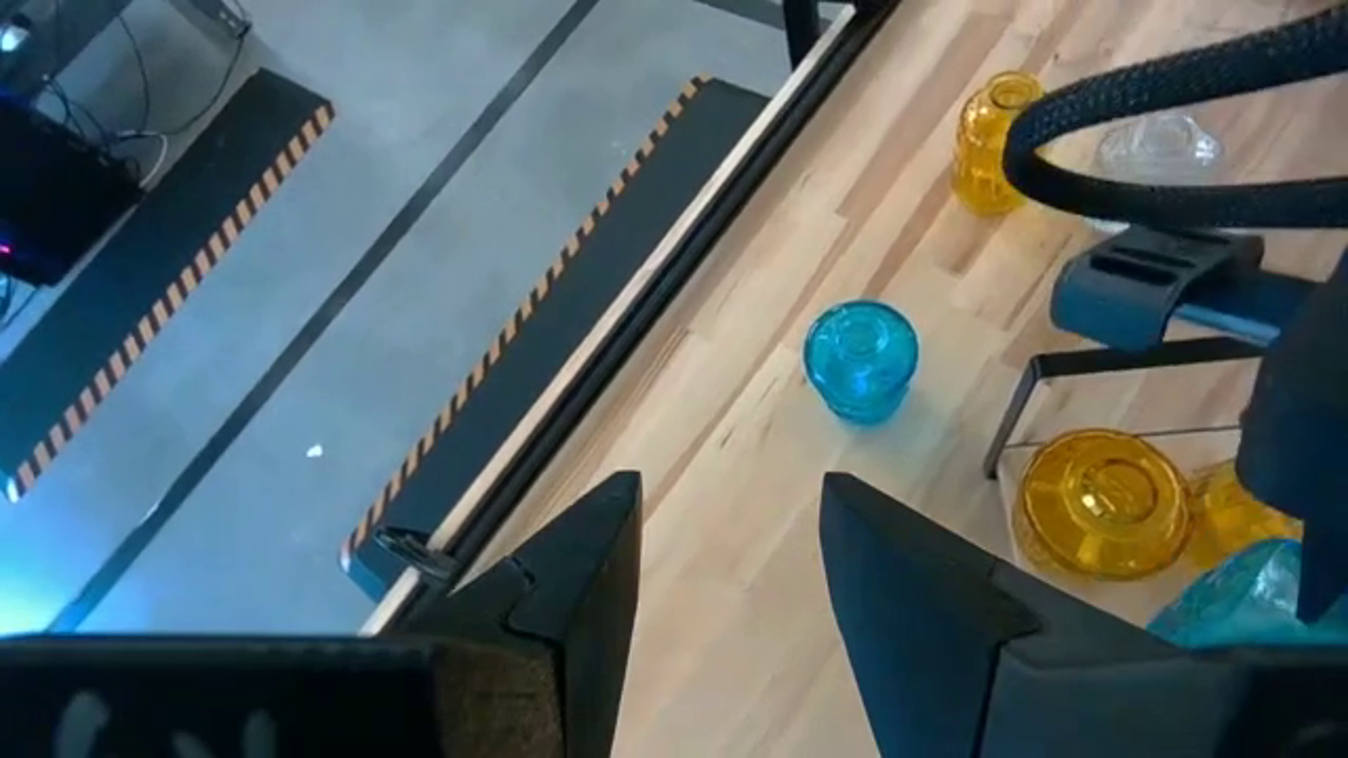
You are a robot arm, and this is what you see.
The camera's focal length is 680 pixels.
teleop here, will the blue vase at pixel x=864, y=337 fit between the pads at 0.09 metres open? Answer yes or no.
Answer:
Yes.
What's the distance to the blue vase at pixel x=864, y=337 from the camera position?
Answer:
0.414 metres.
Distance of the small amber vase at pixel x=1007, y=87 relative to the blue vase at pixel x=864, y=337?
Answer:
0.198 metres.
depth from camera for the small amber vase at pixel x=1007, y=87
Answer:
0.444 metres.
